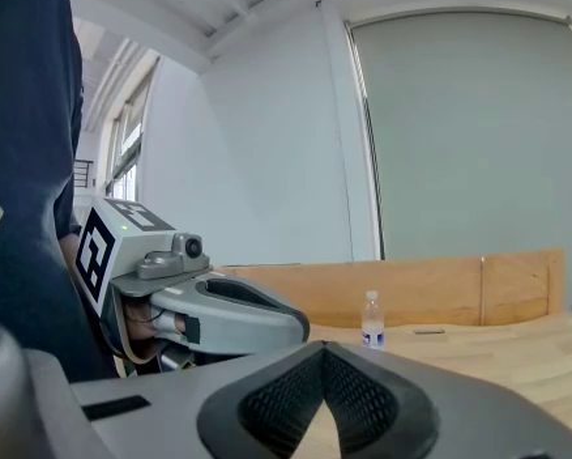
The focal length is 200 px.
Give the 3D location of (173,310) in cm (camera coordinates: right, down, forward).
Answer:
(-7.9, 5.3, 12.5)

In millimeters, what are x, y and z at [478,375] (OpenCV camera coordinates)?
(465, 369, 263)

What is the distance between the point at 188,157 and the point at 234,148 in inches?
21.44

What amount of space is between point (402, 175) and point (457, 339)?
76.8cm

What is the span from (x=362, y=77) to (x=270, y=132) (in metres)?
0.63

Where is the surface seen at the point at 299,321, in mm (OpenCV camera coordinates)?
(8, 65, 131)

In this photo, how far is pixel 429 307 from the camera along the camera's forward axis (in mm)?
603

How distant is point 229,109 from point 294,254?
113.2 centimetres

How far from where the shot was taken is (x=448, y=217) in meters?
0.73

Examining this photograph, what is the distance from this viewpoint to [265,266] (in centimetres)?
106.3

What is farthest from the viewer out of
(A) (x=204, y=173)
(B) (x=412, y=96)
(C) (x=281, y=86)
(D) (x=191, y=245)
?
(A) (x=204, y=173)

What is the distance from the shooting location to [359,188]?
829 mm

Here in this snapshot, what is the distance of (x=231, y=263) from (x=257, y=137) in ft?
2.59

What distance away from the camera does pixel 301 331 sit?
12.7 centimetres

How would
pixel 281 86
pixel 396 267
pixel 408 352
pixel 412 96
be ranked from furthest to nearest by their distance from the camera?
pixel 281 86 > pixel 412 96 > pixel 396 267 > pixel 408 352

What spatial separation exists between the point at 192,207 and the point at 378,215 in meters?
1.32

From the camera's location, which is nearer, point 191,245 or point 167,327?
point 167,327

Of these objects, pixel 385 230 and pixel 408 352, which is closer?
pixel 408 352

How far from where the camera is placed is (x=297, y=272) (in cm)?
92.4

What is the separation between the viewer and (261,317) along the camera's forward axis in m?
0.12

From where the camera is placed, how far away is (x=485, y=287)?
48.8cm

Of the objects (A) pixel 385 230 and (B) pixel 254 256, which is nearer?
(A) pixel 385 230

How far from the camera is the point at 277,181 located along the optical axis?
1092mm
